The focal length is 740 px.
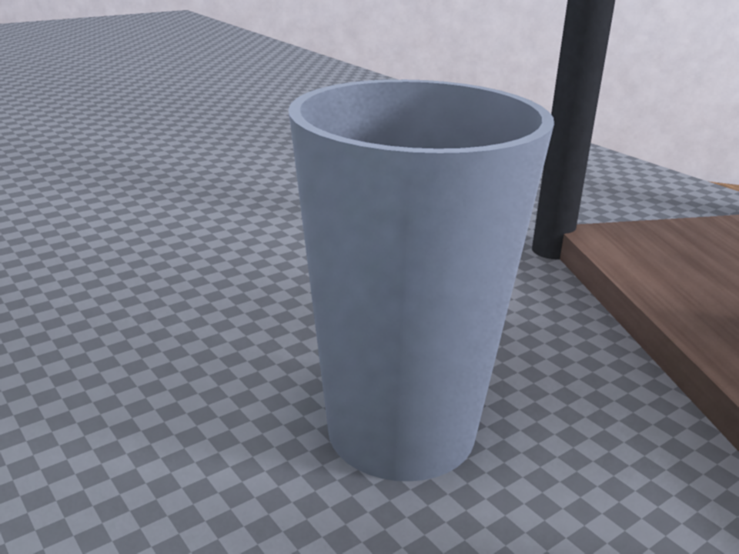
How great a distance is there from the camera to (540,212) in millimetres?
365

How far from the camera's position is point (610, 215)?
42.2 cm

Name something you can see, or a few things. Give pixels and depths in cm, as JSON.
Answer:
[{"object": "cup", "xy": [412, 258], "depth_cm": 18.5}]

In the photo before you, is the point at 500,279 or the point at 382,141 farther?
the point at 382,141

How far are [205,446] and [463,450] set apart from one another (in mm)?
83

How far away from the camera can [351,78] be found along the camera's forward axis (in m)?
0.698

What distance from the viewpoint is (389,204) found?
178 mm

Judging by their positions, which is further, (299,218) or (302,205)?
(299,218)

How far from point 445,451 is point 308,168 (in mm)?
98

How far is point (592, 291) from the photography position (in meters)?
0.339

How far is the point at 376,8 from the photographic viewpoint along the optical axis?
9.271 ft

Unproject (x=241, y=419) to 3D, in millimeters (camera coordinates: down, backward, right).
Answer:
(49, -255, -44)

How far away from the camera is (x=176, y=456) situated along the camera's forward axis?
23.8 cm

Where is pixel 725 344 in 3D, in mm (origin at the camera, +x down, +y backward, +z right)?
(25, -279, 134)

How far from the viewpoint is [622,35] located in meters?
2.633

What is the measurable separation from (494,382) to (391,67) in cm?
277.2

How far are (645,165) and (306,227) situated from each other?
36.5 cm

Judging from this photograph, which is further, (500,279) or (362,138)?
(362,138)
